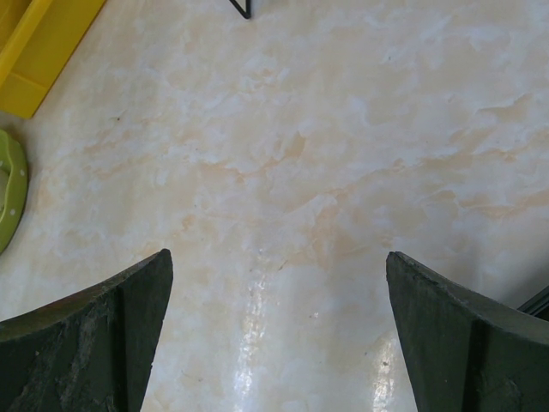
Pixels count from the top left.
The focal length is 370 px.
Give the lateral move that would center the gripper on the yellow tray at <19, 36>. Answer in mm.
282 millimeters left
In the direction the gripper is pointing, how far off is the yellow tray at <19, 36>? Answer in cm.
31.3 centimeters
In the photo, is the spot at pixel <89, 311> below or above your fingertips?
below
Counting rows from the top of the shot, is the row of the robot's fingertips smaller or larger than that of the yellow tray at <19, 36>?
larger
